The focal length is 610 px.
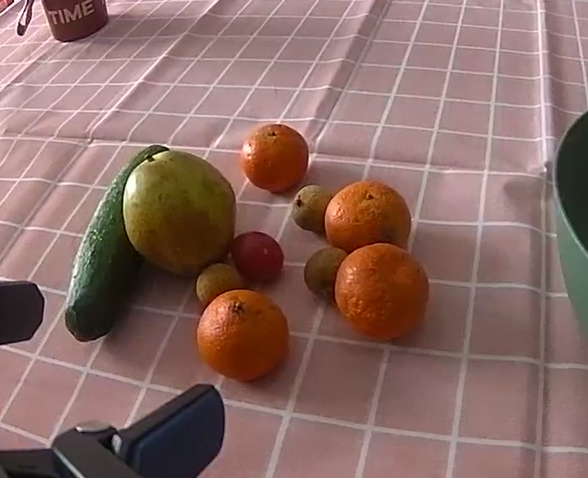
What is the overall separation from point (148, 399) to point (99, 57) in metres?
0.42

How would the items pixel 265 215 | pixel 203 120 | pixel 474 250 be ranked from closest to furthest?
pixel 474 250 < pixel 265 215 < pixel 203 120

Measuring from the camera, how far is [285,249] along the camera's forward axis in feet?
1.19

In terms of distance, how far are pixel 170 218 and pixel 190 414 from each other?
8.39 inches

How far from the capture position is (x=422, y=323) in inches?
12.18

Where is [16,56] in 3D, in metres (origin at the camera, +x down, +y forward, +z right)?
(-0.206, 0.647, -0.331)

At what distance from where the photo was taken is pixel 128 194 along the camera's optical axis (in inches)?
12.94

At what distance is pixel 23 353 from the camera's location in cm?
33.3

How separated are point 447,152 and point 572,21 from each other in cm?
26.4

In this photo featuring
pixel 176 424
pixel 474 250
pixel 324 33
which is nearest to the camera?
pixel 176 424

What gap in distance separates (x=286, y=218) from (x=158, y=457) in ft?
0.93

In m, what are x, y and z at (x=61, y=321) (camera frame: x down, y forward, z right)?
(0.047, 0.346, -0.139)

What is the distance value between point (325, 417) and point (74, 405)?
0.13 meters

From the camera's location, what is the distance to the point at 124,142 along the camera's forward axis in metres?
0.47

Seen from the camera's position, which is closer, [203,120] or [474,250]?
[474,250]

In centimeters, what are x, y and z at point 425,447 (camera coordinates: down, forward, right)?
(9.3, 26.0, 5.6)

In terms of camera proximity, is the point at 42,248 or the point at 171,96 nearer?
the point at 42,248

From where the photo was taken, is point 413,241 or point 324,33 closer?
point 413,241

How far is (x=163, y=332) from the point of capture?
0.33m

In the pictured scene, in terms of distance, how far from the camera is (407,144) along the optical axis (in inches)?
16.37

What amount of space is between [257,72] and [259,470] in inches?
14.01

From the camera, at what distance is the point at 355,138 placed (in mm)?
428

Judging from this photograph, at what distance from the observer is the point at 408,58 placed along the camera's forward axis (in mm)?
509
